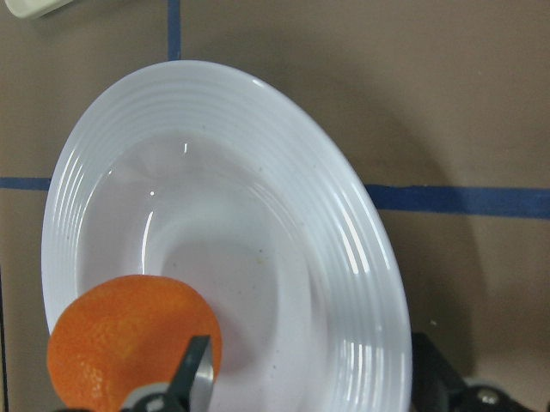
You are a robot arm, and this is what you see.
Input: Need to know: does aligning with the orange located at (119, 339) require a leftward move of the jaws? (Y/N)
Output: Y
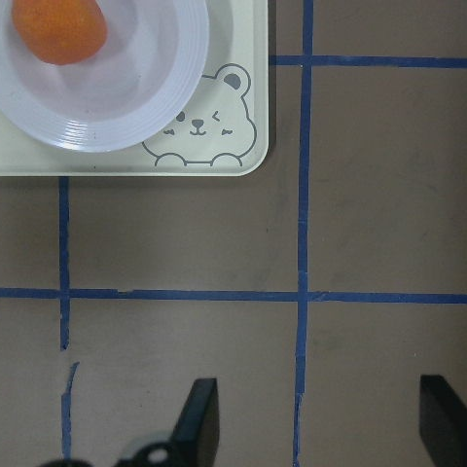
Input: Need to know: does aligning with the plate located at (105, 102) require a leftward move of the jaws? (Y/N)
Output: Y
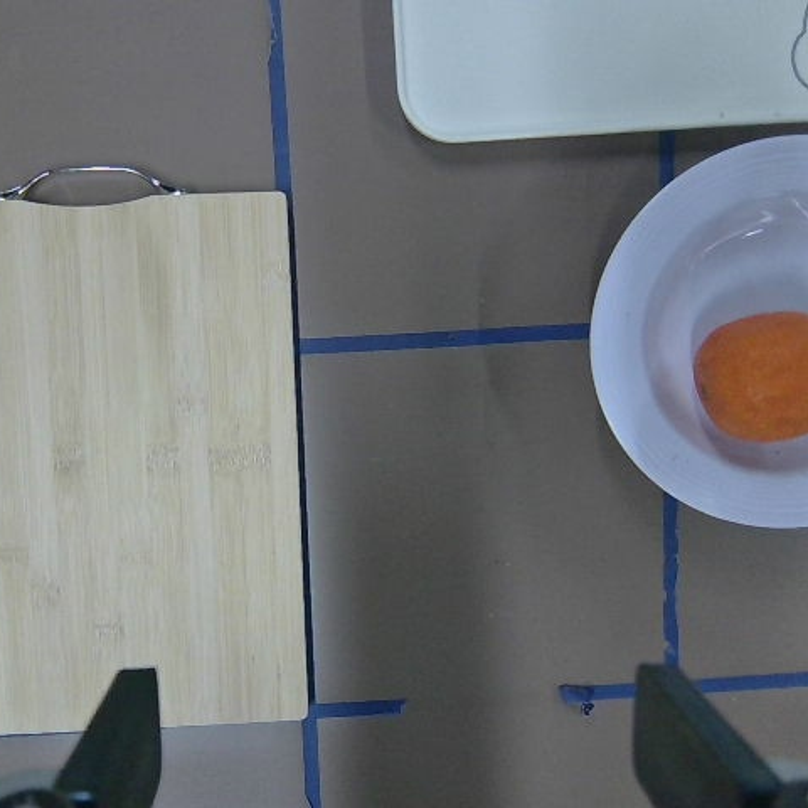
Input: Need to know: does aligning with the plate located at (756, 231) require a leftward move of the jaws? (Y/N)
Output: N
